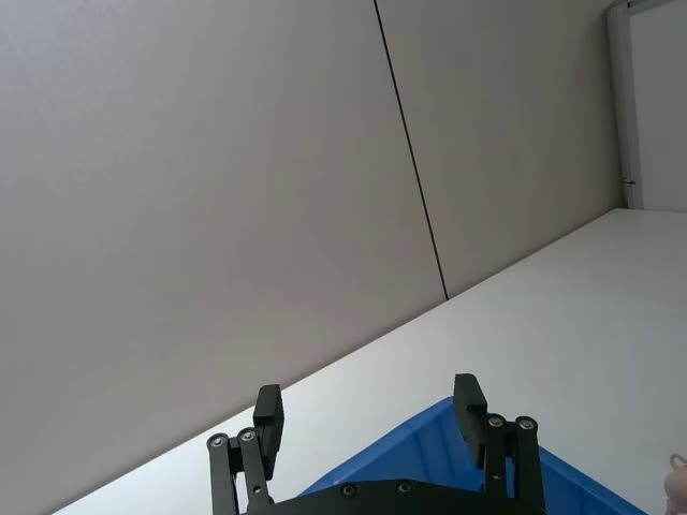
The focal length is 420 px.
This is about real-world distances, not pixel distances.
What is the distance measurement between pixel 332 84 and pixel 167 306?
32.9 centimetres

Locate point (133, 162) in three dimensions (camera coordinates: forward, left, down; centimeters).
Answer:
(44.1, 22.2, -9.3)

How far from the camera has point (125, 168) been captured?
0.438m

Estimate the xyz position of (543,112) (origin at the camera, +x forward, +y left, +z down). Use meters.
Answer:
(0.671, -0.317, -0.222)

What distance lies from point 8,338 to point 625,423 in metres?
0.575

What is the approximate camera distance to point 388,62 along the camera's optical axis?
552 mm

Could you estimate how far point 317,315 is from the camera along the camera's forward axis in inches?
22.05

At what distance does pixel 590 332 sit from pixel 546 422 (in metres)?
0.153

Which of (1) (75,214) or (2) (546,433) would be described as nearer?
(2) (546,433)

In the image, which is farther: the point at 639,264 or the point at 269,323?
the point at 639,264

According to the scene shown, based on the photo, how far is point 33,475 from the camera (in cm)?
43.2

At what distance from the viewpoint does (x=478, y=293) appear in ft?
2.096

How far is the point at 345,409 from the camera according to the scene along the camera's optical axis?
48.0cm

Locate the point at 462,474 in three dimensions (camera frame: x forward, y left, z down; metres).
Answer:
(0.345, -0.096, 0.184)

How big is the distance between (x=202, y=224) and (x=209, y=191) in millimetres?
39

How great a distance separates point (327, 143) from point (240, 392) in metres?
0.330

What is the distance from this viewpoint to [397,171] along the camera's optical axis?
58.2 cm

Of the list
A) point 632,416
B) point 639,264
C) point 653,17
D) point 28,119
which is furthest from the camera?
point 653,17

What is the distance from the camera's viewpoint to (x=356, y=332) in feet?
1.941

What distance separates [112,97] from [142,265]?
6.90 inches

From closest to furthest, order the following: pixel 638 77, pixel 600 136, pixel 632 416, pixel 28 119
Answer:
1. pixel 632 416
2. pixel 28 119
3. pixel 638 77
4. pixel 600 136

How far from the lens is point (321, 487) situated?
0.296 meters
